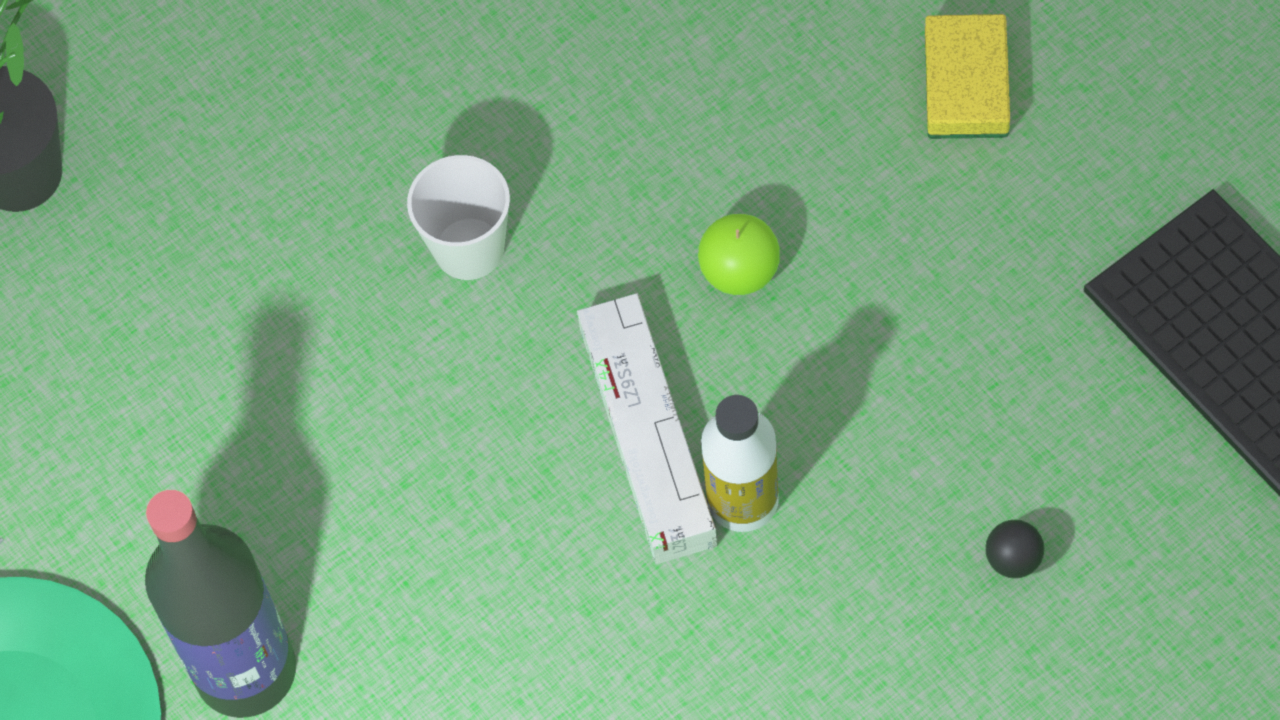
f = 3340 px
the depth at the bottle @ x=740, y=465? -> 237 cm
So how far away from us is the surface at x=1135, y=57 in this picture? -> 262 cm
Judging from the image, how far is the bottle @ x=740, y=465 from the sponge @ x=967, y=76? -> 41 cm
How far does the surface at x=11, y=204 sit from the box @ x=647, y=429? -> 54 cm
